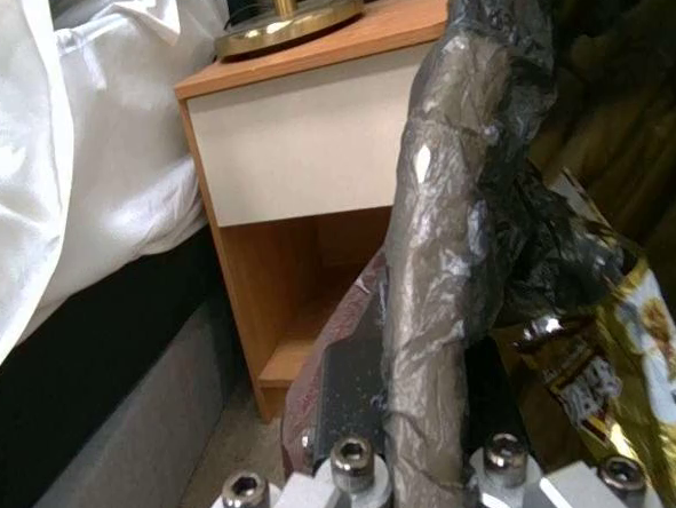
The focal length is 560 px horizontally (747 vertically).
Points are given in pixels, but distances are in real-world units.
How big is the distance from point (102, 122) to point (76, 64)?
0.182 ft

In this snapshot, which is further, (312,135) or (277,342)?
(277,342)

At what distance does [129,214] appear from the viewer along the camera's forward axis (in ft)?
2.357

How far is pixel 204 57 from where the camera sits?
0.838 m

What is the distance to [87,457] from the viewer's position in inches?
27.81

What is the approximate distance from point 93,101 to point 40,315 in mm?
205

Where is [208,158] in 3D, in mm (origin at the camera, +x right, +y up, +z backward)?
(-179, 99, -788)

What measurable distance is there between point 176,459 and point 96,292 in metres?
0.253

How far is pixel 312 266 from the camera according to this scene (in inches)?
42.81

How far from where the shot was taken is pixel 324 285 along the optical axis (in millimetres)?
1087

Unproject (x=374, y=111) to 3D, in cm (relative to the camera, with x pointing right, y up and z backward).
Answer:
(4.5, 12.9, -68.5)

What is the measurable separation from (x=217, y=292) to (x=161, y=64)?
320 mm

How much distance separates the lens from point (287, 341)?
0.967m

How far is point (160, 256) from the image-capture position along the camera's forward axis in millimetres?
817

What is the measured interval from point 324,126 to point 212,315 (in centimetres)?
36.9

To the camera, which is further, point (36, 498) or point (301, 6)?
point (301, 6)

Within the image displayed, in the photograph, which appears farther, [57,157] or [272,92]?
[272,92]

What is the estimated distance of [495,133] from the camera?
12.1 centimetres

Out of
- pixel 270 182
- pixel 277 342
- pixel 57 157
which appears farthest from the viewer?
pixel 277 342

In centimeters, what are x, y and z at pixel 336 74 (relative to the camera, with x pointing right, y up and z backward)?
(-0.1, 16.1, -68.0)

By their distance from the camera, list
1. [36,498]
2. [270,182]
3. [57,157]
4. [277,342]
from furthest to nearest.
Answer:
1. [277,342]
2. [270,182]
3. [36,498]
4. [57,157]

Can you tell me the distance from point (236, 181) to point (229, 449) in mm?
337

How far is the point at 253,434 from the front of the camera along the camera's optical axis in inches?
36.32
